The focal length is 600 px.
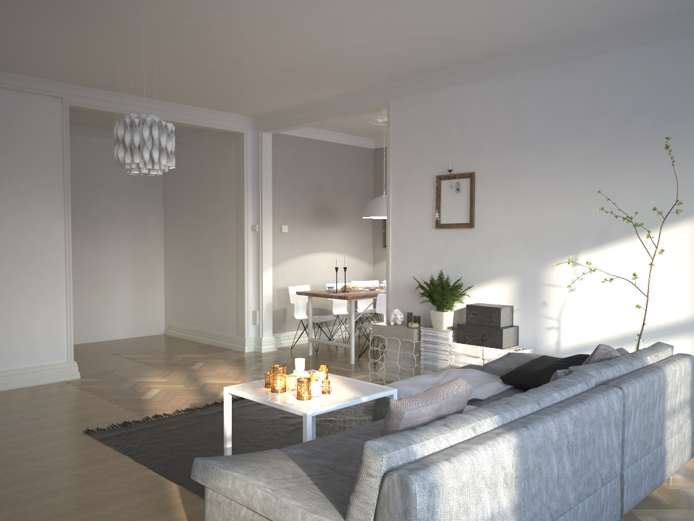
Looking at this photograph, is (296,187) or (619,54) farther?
(296,187)

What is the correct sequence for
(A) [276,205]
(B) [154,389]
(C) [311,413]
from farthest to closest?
(A) [276,205] → (B) [154,389] → (C) [311,413]

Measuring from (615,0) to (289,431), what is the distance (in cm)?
346

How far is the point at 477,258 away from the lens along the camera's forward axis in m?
5.06

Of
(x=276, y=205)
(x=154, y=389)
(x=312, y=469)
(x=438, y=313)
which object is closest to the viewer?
(x=312, y=469)

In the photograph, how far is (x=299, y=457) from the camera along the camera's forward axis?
8.34ft

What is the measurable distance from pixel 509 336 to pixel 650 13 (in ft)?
7.94

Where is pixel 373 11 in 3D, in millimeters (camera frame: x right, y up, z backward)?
(166, 1639, -3820)

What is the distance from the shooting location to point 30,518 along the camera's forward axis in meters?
2.88

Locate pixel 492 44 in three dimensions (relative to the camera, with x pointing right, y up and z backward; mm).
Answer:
(1075, 1667, -4445)

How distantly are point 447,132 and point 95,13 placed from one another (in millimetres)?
2878

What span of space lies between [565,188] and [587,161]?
0.25 meters

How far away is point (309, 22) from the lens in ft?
13.2

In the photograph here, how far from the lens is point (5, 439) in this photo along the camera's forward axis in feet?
13.2

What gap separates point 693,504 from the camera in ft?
10.0

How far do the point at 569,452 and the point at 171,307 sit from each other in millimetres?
7016

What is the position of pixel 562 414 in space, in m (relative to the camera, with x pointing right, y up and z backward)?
(0.81, -0.54, -2.26)

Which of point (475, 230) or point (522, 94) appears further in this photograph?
point (475, 230)

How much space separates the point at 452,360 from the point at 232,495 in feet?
10.2

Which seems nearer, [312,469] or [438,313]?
[312,469]

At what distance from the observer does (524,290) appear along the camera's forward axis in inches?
188

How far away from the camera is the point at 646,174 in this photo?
4.10 meters

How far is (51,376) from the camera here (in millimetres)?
5621
